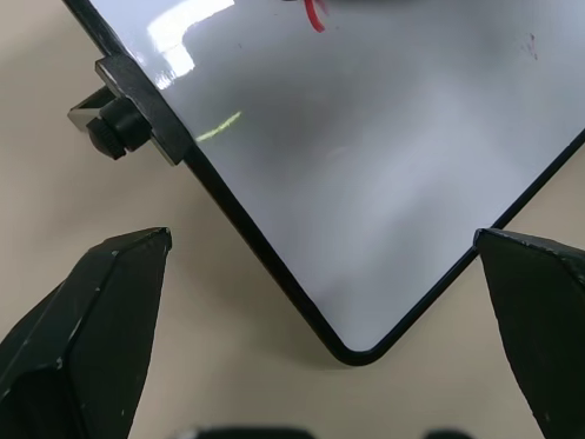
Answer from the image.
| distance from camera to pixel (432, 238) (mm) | 161 |
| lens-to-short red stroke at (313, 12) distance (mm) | 139 |
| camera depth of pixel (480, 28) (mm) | 165 |
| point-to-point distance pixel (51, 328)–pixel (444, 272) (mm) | 132 |
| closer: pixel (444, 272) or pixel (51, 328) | pixel (51, 328) |
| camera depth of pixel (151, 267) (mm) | 93 |
